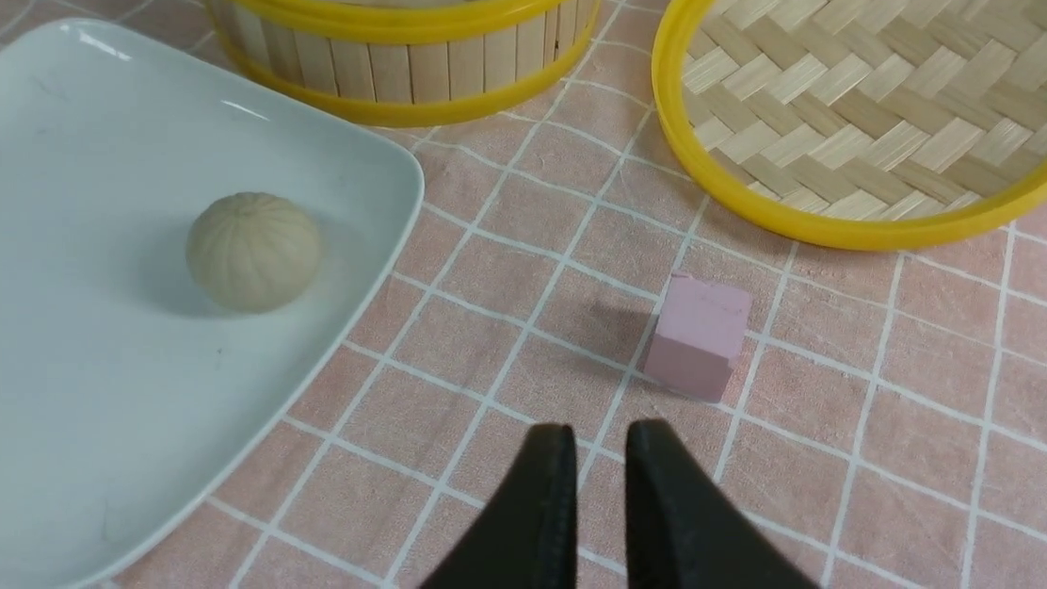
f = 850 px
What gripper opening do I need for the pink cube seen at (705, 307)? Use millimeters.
About 34 mm.

